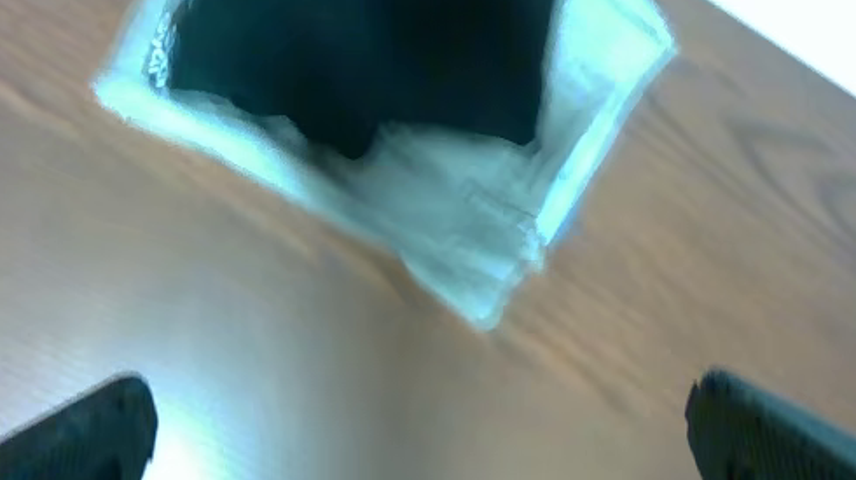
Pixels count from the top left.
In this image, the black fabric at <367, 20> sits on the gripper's left.
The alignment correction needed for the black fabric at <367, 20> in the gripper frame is 1 inch to the left and 1 inch up.
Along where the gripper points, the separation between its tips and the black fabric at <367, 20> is 9 inches.
